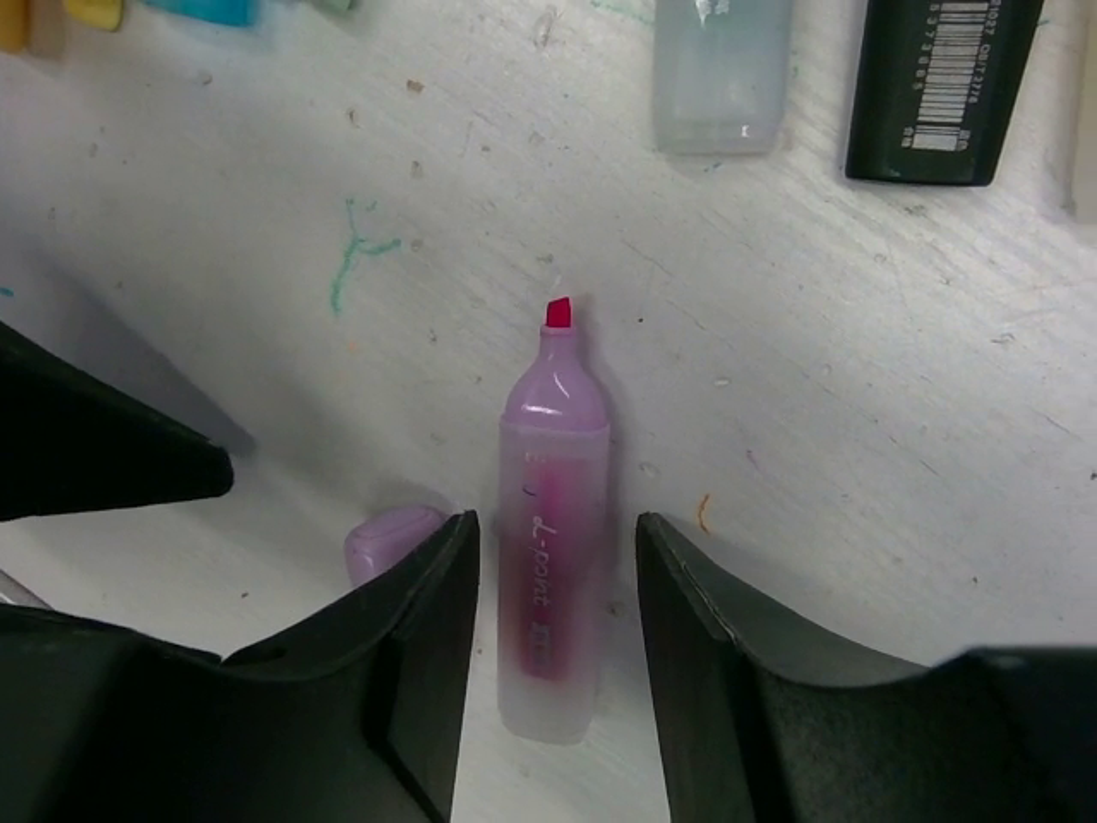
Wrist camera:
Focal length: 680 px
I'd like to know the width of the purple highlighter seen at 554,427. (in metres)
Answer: ~0.023 m.
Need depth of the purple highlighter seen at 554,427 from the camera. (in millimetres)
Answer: ~138 mm.
